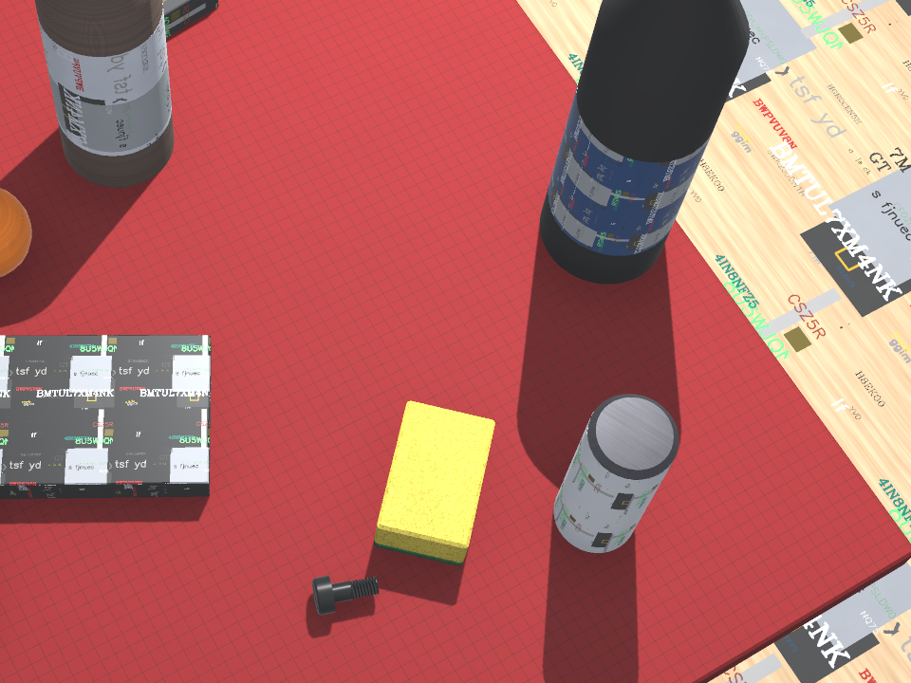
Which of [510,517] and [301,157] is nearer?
[510,517]

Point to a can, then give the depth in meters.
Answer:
(615,472), 0.955 meters

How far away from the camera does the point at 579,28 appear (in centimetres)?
201.1

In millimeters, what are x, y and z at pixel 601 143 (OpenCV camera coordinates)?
(88, -120, 1024)

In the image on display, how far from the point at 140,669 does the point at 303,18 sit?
491mm

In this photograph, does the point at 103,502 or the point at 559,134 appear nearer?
the point at 103,502

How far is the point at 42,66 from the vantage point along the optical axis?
119.1 cm

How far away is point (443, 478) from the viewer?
3.426 feet

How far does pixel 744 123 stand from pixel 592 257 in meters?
0.90

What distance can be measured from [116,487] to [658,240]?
387 mm

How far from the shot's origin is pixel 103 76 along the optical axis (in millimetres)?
1038

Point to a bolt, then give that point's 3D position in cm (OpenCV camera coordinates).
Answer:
(341, 592), at (-6.9, 15.2, 102.5)

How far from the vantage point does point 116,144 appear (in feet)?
3.63

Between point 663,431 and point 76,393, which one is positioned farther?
point 76,393

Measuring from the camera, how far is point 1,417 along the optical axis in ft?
3.43

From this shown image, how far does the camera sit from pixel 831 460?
1.12 meters

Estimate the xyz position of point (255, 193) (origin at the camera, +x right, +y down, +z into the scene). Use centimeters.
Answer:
(-13.7, -10.1, 116.3)

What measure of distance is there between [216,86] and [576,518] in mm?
411

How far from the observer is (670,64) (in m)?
0.94
